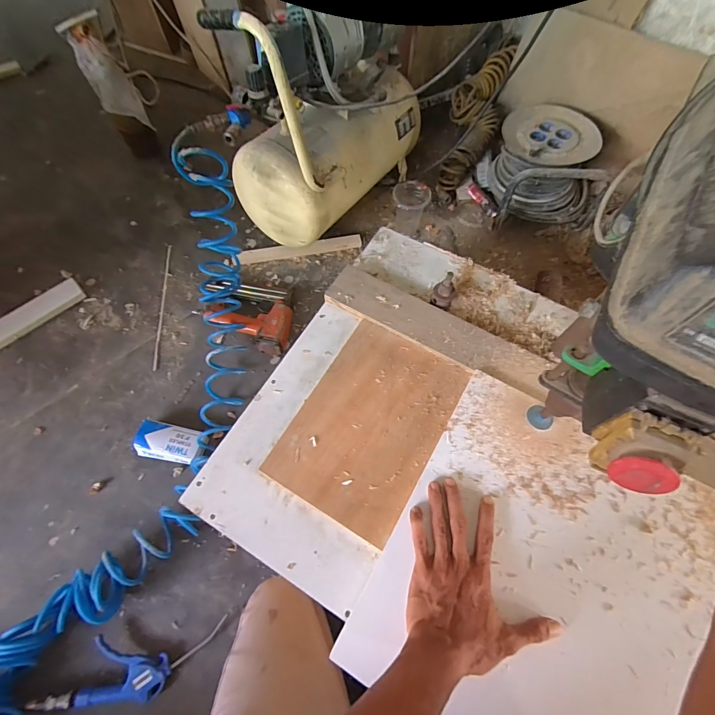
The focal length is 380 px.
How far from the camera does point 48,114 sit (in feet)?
3.498

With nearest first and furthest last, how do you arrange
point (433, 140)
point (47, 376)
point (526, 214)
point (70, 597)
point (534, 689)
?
point (534, 689)
point (70, 597)
point (47, 376)
point (526, 214)
point (433, 140)

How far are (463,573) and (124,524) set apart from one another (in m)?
0.602

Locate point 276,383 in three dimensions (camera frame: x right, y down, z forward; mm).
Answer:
(-122, 39, 572)

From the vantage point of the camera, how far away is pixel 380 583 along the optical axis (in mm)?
440

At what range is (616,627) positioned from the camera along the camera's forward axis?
1.363 ft

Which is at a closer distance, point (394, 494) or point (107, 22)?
point (394, 494)

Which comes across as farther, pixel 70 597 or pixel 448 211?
pixel 448 211

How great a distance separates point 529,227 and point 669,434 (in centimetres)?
85.8

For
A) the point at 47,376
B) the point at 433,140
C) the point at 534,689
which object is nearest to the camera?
the point at 534,689

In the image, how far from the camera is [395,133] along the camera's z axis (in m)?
0.888

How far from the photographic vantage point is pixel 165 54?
119.0 cm

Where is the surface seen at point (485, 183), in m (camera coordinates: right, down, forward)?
(0.328, -0.447, 0.980)

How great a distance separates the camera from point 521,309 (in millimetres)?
624

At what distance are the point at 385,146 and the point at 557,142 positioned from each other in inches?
15.35

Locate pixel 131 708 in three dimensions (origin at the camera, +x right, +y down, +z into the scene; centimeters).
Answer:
(-34.3, 53.2, 57.8)

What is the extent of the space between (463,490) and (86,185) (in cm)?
114.8

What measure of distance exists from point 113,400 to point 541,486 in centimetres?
79.7

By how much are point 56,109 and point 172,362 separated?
0.863m

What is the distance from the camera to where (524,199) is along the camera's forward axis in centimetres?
91.2

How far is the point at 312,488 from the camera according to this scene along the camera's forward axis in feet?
1.639

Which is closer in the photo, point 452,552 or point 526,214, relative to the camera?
point 452,552

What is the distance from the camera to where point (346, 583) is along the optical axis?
463 mm
